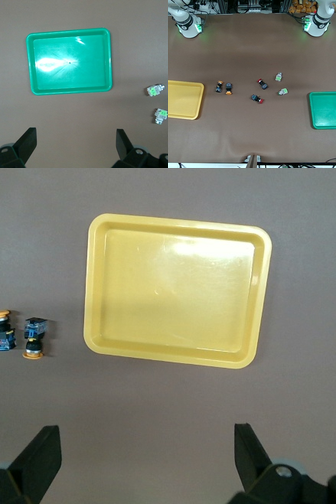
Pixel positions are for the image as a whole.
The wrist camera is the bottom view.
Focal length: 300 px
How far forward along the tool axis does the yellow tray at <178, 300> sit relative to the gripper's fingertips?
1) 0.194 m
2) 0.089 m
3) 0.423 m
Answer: 3
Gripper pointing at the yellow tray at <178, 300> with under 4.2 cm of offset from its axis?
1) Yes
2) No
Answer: 2
